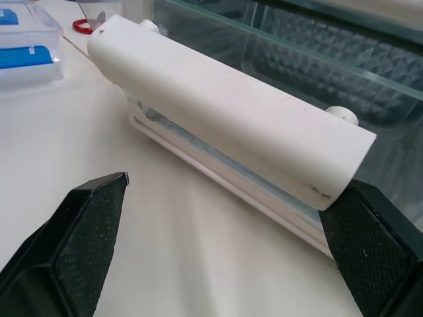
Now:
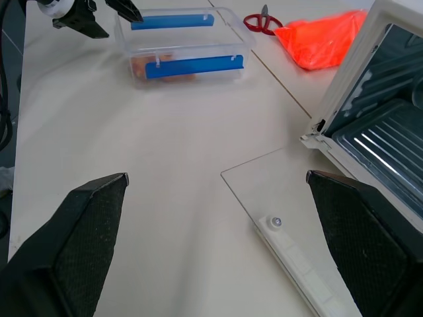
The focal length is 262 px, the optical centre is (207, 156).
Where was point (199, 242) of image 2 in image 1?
out of view
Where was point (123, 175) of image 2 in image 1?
on the gripper
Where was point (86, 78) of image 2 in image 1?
out of view
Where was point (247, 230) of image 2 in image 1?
hidden
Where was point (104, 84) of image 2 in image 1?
out of view
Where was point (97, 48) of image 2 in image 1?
out of view
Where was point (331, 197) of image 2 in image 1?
on the gripper
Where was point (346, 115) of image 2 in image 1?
hidden
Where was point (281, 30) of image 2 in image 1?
hidden
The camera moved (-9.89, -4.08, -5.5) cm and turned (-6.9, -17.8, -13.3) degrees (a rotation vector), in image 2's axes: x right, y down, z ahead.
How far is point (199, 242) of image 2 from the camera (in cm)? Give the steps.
Same point in image 1: out of view, so can't triangulate
Estimated depth ≈ 25.8 cm
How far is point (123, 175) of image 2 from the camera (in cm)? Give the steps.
Same point in image 1: it moves with the camera, so can't triangulate
Estimated depth ≈ 9.6 cm
